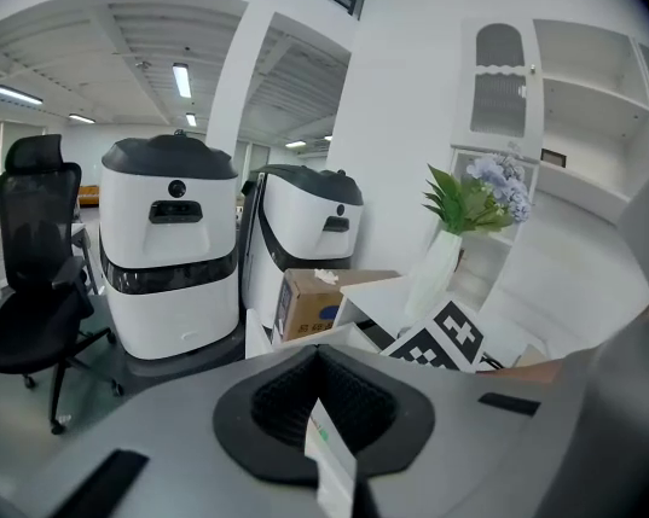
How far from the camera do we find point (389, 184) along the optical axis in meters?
1.01

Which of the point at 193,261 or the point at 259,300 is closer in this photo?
the point at 193,261

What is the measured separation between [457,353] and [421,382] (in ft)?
0.31

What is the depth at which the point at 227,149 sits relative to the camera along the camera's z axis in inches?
39.47

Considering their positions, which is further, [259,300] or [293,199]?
[259,300]

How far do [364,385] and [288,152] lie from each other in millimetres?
5671

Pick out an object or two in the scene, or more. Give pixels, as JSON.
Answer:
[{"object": "white slip", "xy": [331, 466]}]

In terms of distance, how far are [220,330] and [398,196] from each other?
3.797 feet

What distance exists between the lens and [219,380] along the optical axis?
64 millimetres

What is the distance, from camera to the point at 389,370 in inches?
3.06

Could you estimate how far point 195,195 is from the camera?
48.2 centimetres

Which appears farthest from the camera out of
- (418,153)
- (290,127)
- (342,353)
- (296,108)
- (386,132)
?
(290,127)

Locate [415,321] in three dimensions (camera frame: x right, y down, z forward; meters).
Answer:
(0.211, 0.144, 0.391)

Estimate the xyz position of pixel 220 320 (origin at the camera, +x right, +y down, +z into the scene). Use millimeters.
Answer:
(-467, 281, 730)

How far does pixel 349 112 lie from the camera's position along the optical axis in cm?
123.6

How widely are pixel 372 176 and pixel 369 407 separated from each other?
123.7cm

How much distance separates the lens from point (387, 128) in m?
0.99

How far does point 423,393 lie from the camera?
0.06 meters
